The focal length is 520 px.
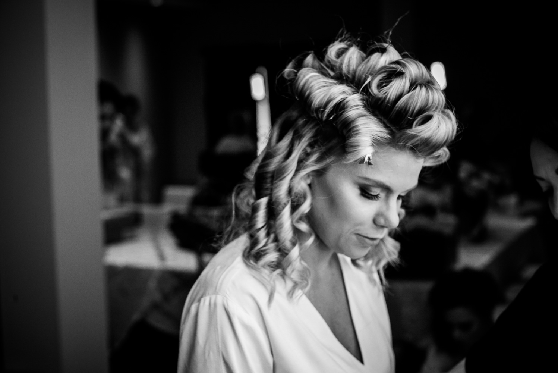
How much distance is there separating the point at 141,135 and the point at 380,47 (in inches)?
83.3

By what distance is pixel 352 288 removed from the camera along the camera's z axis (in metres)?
1.16

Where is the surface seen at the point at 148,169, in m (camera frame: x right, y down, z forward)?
(-1.44, -0.19, 5.76)

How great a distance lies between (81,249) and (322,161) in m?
1.09

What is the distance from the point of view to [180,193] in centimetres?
462

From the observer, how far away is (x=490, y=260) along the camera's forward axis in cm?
216

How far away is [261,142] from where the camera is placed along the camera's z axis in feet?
3.68

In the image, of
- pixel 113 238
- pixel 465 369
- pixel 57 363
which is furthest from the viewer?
pixel 113 238

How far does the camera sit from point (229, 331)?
884mm

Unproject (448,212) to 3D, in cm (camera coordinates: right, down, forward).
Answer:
(81, 13, 248)

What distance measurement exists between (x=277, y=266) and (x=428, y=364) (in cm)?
97

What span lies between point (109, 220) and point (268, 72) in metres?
3.10

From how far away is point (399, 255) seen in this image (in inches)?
75.9

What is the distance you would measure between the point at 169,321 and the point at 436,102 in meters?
1.84

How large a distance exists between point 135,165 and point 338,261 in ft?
11.9

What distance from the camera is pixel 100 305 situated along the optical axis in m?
1.79

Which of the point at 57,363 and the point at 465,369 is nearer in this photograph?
the point at 465,369

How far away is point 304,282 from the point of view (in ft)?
3.28

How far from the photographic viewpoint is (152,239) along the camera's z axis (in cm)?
284

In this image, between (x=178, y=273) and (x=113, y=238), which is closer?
(x=178, y=273)

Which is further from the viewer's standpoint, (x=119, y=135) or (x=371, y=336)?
(x=119, y=135)

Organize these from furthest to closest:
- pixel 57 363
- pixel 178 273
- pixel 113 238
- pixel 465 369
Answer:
pixel 113 238
pixel 178 273
pixel 57 363
pixel 465 369

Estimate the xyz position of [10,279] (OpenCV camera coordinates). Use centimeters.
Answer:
(-88, 30, 170)
